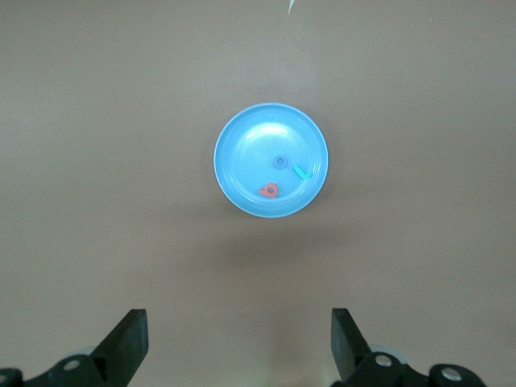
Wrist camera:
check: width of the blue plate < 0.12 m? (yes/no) no
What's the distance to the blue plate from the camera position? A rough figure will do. That's 0.55 m.
